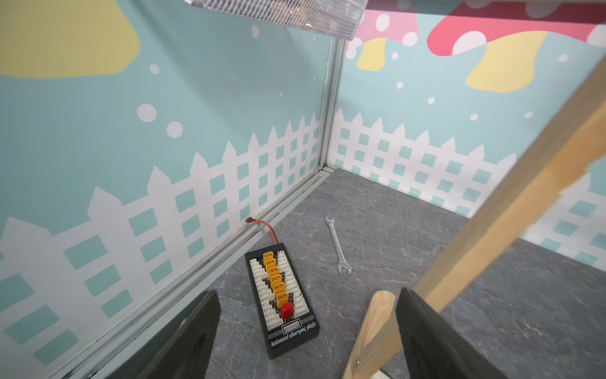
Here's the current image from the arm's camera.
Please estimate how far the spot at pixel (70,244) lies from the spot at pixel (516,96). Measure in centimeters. 74.2 centimeters
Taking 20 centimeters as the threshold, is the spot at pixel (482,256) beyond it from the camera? No
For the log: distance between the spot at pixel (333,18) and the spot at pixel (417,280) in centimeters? 38.6 centimeters
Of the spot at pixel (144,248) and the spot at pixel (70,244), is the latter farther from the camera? No
